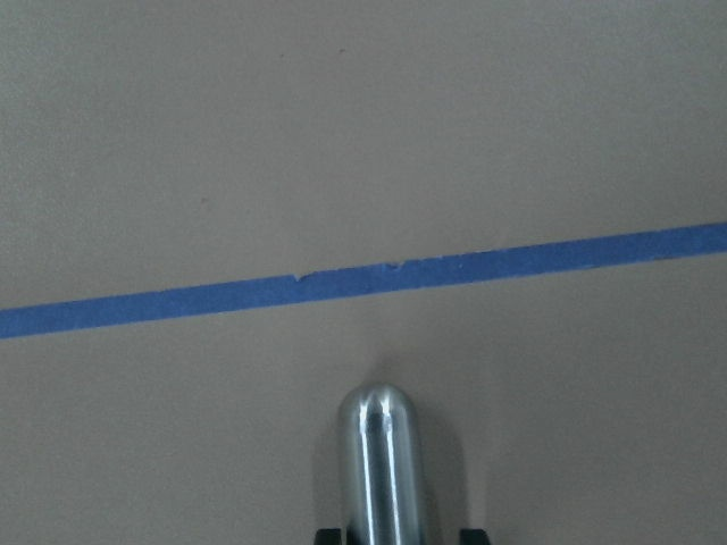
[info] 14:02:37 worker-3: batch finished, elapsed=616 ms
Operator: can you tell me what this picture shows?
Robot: a plain grayish-brown surface with a strip of blue tape across it and a shiny, round-tipped metal rod poking in from the bottom edge.
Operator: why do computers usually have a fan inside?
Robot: it moves air over the hot parts so they don't overheat.
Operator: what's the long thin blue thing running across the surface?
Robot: a strip of tape
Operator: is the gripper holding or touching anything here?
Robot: there's a shiny metal rod between the dark tips at the bottom edge, but it's hard to tell if they're actually gripping it.
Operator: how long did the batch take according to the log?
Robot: 616 ms
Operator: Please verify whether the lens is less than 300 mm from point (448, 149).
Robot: yes
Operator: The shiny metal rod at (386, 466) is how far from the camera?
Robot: 156 mm
